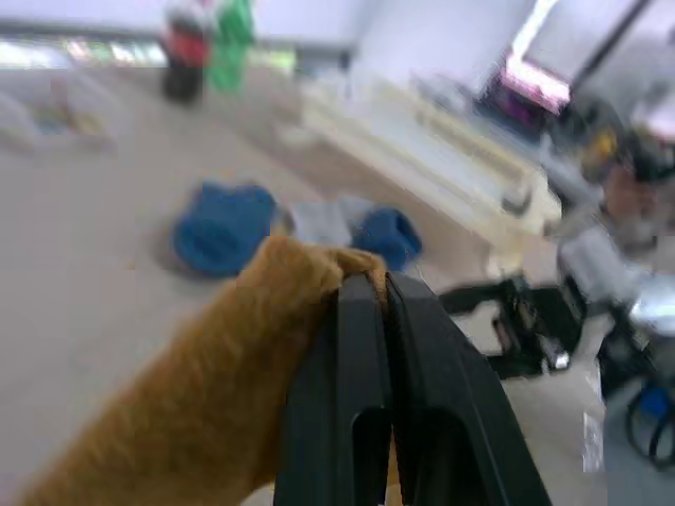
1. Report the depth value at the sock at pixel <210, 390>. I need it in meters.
Around 0.079 m.
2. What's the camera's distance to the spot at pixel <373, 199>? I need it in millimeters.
600 mm.
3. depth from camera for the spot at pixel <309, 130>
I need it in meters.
Close to 0.704 m.
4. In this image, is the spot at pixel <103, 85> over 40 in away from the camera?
Nope.
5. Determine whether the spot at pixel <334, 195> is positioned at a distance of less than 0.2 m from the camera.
Nope.
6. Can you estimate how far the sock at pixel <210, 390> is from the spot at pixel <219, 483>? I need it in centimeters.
They're about 1.9 cm apart.
